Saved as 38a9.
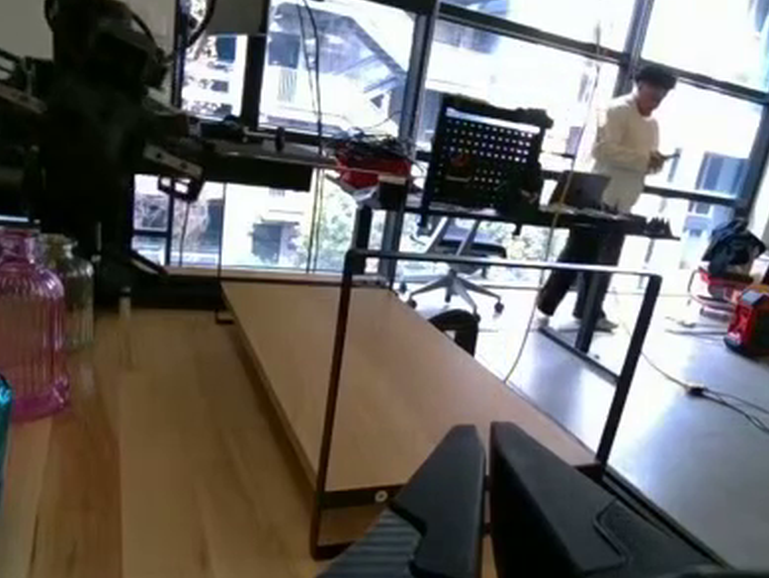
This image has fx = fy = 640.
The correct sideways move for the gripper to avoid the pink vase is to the right.
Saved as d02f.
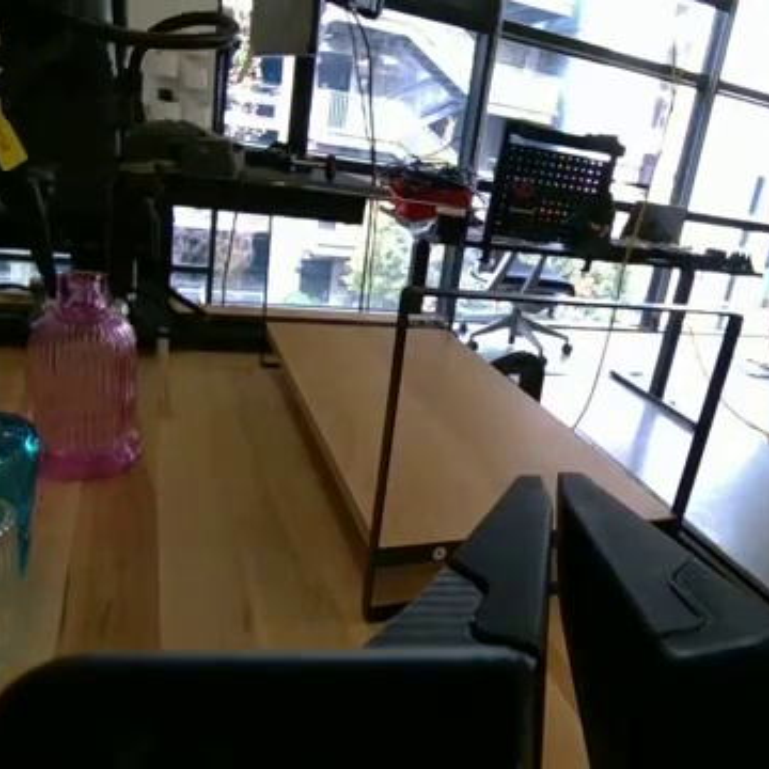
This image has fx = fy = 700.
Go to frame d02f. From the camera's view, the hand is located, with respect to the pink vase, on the right.
